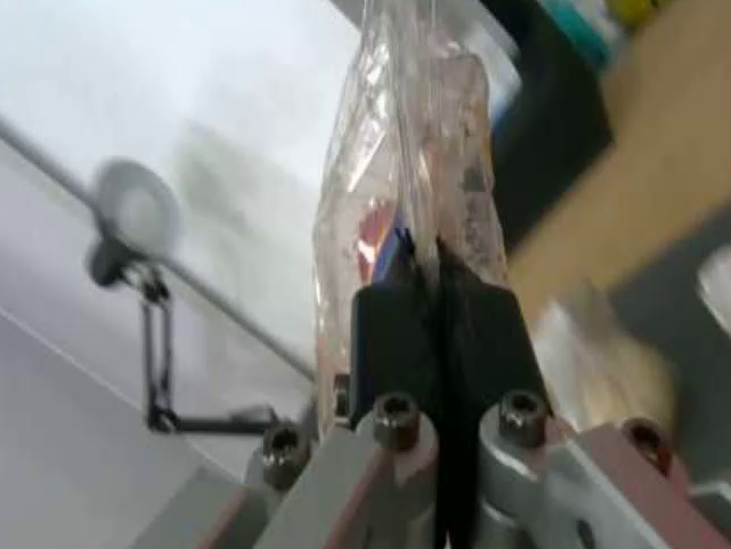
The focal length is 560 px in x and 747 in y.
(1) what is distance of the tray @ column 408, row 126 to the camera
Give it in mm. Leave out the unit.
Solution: 145
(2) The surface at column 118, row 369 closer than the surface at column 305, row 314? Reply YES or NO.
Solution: NO
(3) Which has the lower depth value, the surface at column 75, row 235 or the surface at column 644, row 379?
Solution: surface at column 644, row 379
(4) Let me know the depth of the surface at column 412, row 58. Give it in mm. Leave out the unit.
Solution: 151
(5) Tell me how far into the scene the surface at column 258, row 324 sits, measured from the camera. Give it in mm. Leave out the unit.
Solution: 1117
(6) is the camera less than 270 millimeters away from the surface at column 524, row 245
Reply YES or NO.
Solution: NO
